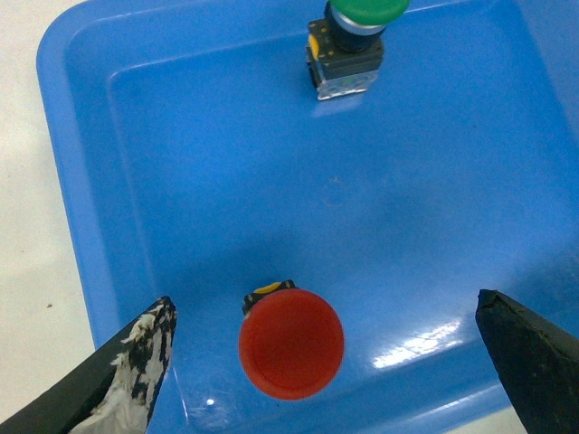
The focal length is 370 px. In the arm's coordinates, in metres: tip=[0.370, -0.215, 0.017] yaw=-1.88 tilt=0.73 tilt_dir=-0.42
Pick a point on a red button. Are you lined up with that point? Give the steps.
Red button: pixel (291, 342)
Spot straight below the gripper: (314, 307)
Error right in the image: about -0.008 m
Error up in the image: about -0.011 m
Image right, in the arm's axes = (cos(yaw), sin(yaw)) = (cos(-1.88), sin(-1.88)) = (-0.304, -0.953)
Image up, in the arm's axes = (-sin(yaw), cos(yaw)) = (0.953, -0.304)
Move = error right * image right + error up * image up = -0.008 * (-0.304, -0.953) + (-0.011) * (0.953, -0.304) = (-0.008, 0.011) m
New position = tip + move = (0.370, -0.215) + (-0.008, 0.011) = (0.362, -0.204) m
Distance to move = sqrt((-0.008)^2 + 0.011^2) = 0.014 m
Lined up (within 0.02 m)? 0.014 < 0.02, so yes
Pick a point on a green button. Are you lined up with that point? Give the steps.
Green button: pixel (355, 37)
Spot straight below the gripper: (314, 307)
Error right in the image: about 0.026 m
Error up in the image: about 0.124 m
Image right, in the arm's axes = (cos(yaw), sin(yaw)) = (cos(-1.88), sin(-1.88)) = (-0.304, -0.953)
Image up, in the arm's axes = (-sin(yaw), cos(yaw)) = (0.953, -0.304)
Move = error right * image right + error up * image up = 0.026 * (-0.304, -0.953) + 0.124 * (0.953, -0.304) = (0.110, -0.062) m
New position = tip + move = (0.370, -0.215) + (0.110, -0.062) = (0.480, -0.277) m
Distance to move = sqrt(0.110^2 + (-0.062)^2) = 0.126 m
Lined up (within 0.02 m)? 0.126 >= 0.02, so no
